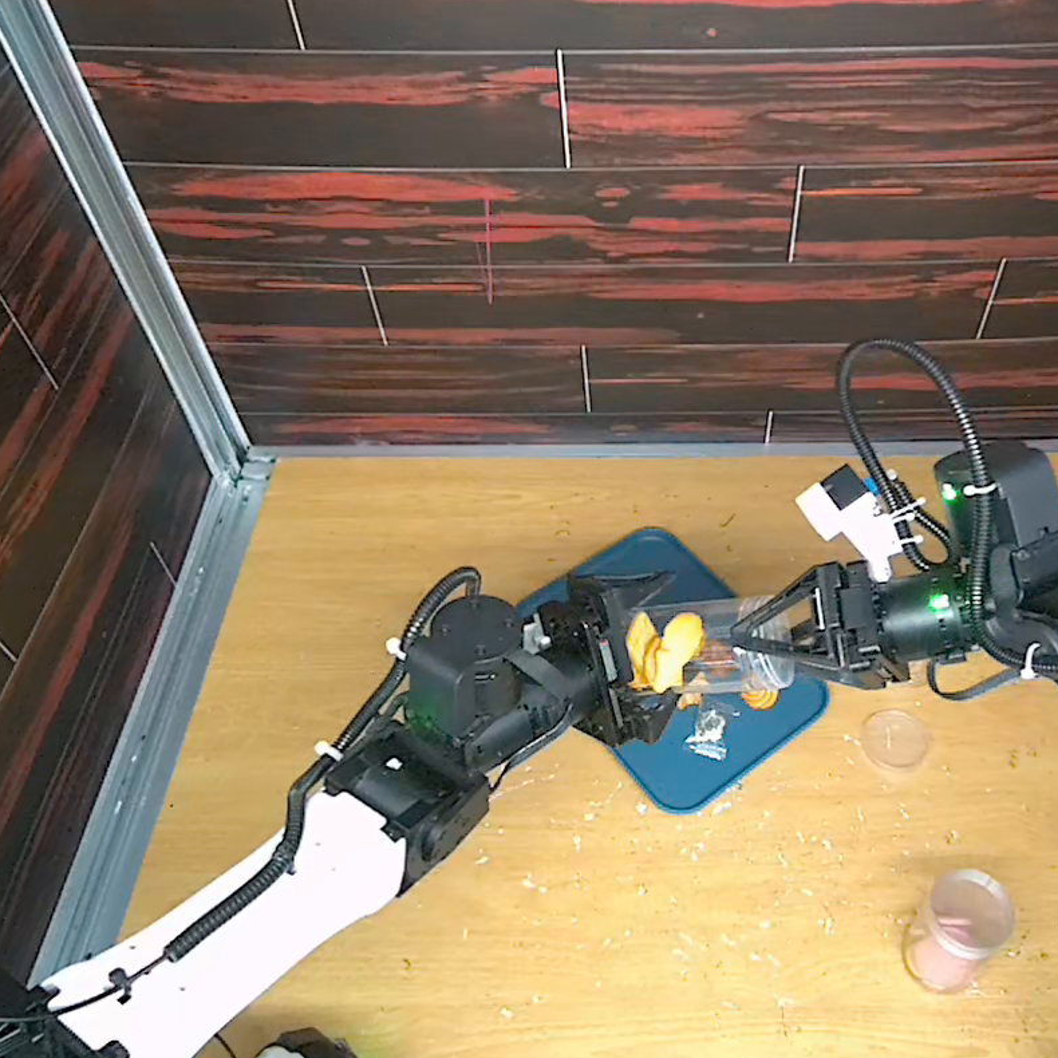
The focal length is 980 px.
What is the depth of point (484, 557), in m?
1.132
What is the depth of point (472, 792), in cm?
59.7
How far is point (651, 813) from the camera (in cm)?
92.7
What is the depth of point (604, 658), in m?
0.672
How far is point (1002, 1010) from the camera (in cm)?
82.0
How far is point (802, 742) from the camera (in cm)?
96.9
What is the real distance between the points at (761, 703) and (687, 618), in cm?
29.8
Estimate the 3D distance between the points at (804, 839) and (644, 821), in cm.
14.9
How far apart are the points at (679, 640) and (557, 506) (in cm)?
48.8
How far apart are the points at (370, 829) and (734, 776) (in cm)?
45.7
